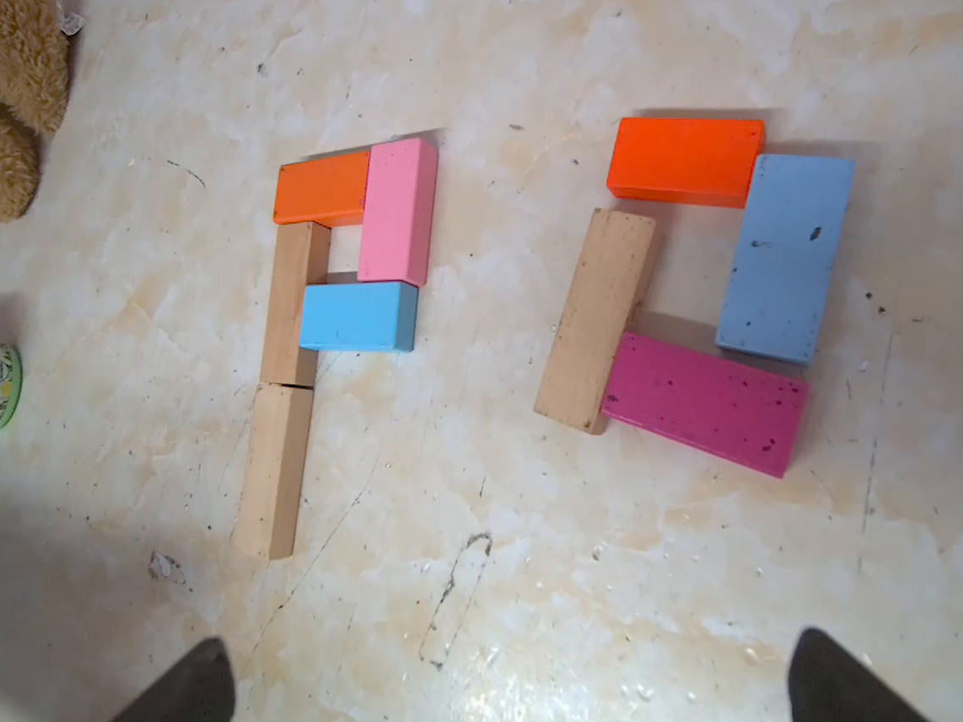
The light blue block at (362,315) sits 25.5 centimeters from the camera.
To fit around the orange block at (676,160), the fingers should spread 2.8 centimeters.
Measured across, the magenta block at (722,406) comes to 2.8 centimeters.
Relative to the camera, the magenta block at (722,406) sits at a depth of 18.1 centimeters.
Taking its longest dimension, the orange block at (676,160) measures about 4.8 centimeters.
